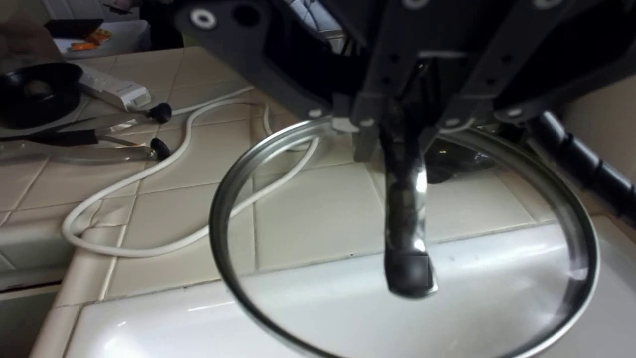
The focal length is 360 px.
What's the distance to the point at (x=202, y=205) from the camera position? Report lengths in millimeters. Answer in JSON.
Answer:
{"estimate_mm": 409}
